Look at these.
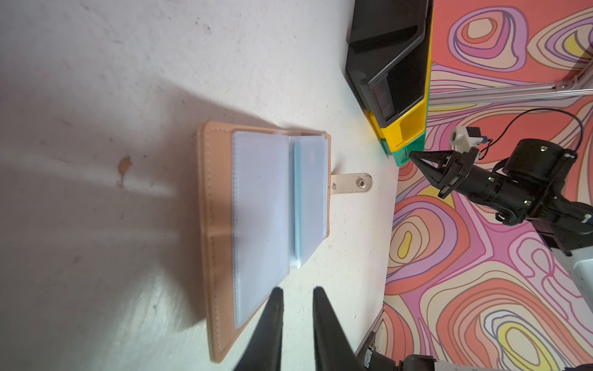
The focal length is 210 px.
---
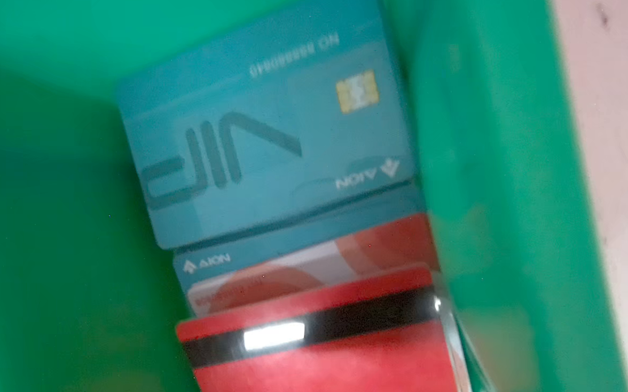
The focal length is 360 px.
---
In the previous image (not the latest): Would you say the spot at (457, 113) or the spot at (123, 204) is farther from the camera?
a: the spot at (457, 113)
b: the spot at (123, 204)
a
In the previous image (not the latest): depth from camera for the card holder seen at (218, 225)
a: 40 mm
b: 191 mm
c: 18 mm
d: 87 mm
d
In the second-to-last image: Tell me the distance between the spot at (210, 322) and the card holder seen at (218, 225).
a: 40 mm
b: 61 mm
a
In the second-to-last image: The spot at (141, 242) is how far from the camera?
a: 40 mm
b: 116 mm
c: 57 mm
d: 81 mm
d
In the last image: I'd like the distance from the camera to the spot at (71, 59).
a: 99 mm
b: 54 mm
a
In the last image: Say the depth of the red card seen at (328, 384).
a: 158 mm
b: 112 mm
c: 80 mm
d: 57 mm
b
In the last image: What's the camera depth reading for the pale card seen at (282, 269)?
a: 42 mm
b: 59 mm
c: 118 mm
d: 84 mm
c
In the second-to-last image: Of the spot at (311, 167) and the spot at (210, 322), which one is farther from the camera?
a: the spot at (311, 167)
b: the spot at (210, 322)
a
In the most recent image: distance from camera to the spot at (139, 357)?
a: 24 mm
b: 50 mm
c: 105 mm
c
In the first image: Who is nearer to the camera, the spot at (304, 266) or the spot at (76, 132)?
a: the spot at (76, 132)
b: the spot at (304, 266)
a
